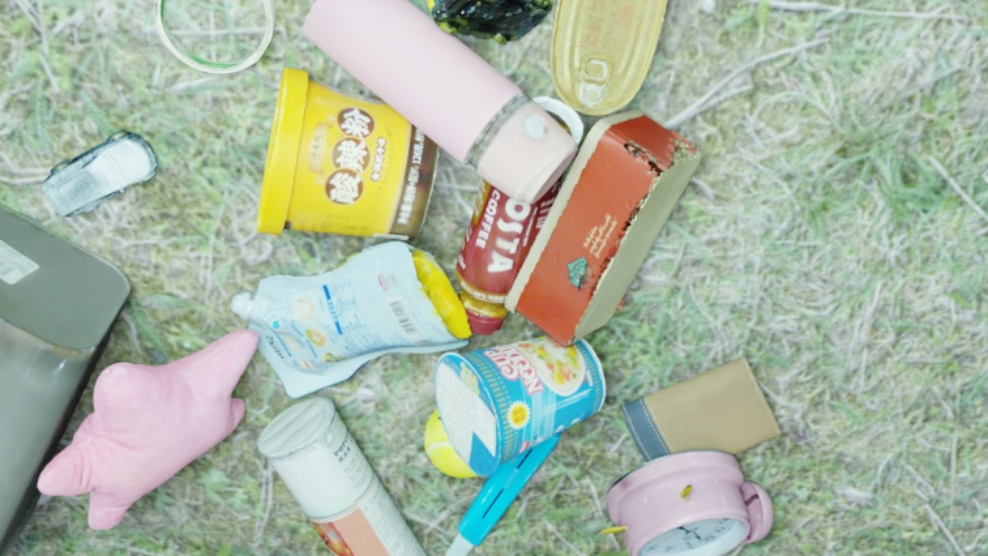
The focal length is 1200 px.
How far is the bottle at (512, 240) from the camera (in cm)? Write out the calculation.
Edges: (561, 169), (493, 332)
Actual size ≈ 13.4 cm
Size in pixels = √((561 − 493)² + (332 − 169)²) = 177 px
Depth = focal length × actual size / size in pixels = 1200 × 13.4 / 177 = 90.8 cm
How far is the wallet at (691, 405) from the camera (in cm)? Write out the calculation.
Edges: (636, 446), (765, 394)
Actual size ≈ 11.5 cm
Size in pixels = √((765 − 636)² + (446 − 394)²) = 139 px
Depth = focal length × actual size / size in pixels = 1200 × 11.5 / 139 = 99.3 cm
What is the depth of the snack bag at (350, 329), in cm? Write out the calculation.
Edges: (259, 346), (452, 285)
Actual size ≈ 15.9 cm
Size in pixels = √((452 − 259)² + (346 − 285)²) = 202 px
Depth = focal length × actual size / size in pixels = 1200 × 15.9 / 202 = 94.5 cm
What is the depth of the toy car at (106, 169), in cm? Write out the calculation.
Edges: (47, 202), (151, 147)
Actual size ≈ 8.9 cm
Size in pixels = √((151 − 47)² + (202 − 147)²) = 118 px
Depth = focal length × actual size / size in pixels = 1200 × 8.9 / 118 = 90.5 cm
